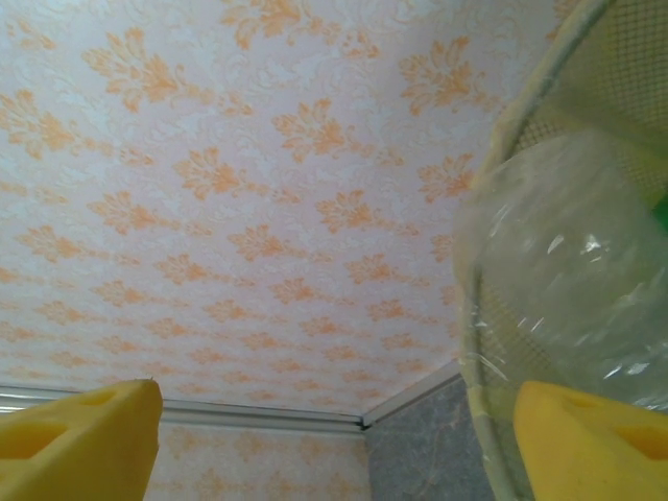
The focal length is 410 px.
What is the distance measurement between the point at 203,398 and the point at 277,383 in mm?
152

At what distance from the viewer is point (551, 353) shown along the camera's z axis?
0.627 feet

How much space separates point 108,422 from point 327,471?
2.752 feet

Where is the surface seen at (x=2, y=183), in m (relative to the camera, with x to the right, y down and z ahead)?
(-0.270, -0.051, 0.324)

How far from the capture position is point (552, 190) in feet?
0.652

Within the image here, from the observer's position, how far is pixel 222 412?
2.510 feet

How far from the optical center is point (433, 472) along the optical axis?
60.1 centimetres

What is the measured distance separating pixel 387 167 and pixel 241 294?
0.241 metres

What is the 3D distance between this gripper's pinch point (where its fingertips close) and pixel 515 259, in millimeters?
139

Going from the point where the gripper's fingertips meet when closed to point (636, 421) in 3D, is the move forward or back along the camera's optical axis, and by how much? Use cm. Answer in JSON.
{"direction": "back", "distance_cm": 2.2}

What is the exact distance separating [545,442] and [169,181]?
32.1 centimetres

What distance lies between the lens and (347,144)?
31.0 cm

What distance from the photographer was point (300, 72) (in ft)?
0.863

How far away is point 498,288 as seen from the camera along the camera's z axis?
7.68 inches

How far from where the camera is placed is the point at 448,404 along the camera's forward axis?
605 millimetres

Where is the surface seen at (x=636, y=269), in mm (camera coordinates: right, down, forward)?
(156, 12, 211)

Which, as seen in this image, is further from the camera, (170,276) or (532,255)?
(170,276)

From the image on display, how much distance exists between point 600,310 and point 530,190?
7.2 centimetres

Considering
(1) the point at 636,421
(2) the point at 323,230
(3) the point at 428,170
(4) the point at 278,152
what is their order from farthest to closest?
(2) the point at 323,230
(3) the point at 428,170
(4) the point at 278,152
(1) the point at 636,421

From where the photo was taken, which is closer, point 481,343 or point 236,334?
point 481,343

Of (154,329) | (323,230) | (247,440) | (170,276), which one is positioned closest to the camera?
(323,230)

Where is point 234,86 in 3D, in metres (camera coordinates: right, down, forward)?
(-0.069, -0.106, 0.268)

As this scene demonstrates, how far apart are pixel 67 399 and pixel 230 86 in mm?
234

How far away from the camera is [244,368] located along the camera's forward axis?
2.123 ft

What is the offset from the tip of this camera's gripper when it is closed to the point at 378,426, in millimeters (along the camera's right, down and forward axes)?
(75, 303, 674)

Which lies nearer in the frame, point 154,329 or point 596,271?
point 596,271

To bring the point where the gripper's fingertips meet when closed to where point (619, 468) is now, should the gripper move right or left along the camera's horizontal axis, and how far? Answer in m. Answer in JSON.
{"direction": "right", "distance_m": 0.042}
